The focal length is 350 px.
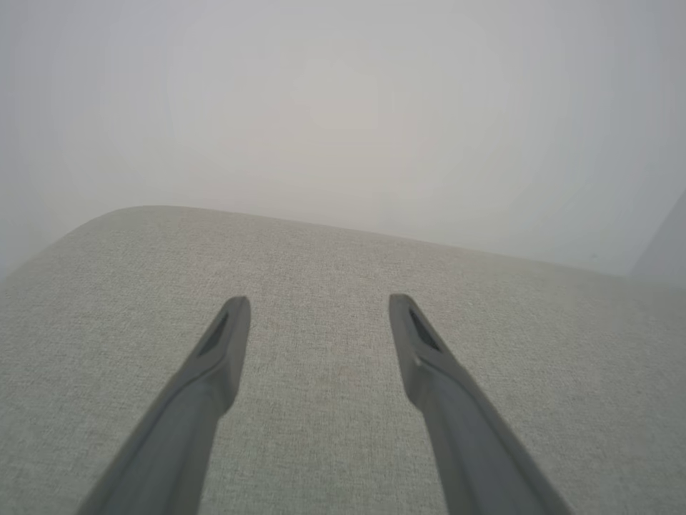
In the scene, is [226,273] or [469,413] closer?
[469,413]

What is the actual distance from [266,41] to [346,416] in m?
0.566

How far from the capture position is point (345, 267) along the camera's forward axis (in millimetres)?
387

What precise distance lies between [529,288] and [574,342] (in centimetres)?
8.9

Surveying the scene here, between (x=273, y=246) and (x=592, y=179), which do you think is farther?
(x=592, y=179)

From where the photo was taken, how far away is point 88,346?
0.821ft

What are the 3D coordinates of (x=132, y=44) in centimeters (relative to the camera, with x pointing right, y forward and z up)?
(-35.1, 54.7, 35.6)

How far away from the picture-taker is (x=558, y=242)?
2.436 ft

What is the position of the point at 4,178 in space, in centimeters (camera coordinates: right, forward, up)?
(-70.8, 67.3, 16.4)

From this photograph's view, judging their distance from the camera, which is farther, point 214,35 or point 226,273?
point 214,35

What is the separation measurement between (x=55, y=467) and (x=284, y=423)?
127mm

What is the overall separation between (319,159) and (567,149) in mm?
455

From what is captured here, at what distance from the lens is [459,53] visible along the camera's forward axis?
1.839ft

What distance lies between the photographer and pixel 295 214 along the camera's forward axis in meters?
0.712

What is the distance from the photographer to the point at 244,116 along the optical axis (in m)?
0.616

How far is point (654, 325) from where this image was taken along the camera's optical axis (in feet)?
1.275

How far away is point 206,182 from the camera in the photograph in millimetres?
679

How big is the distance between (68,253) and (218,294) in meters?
0.195

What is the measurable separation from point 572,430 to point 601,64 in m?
0.606

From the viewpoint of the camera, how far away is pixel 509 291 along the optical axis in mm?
395

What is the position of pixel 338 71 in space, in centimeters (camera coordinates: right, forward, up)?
(-0.6, 57.5, 31.2)

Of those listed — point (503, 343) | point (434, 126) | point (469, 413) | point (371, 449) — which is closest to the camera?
point (469, 413)

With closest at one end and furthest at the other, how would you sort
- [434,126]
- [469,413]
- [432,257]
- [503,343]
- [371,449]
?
[469,413] → [371,449] → [503,343] → [432,257] → [434,126]
